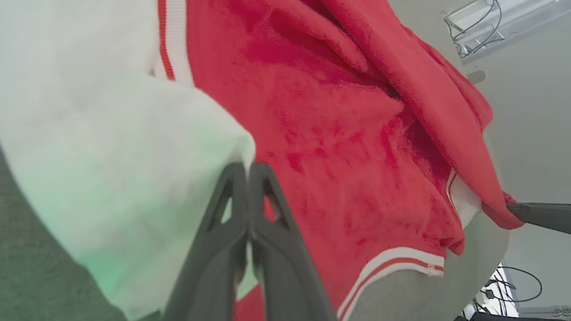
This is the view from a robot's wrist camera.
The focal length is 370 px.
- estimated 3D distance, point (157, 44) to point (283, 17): 7.4 cm
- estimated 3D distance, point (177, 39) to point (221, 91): 2.8 cm
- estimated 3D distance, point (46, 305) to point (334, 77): 17.5 cm
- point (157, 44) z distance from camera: 13.6 cm
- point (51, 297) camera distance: 10.9 cm
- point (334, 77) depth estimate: 22.1 cm
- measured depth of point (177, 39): 14.3 cm
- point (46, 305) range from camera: 10.8 cm
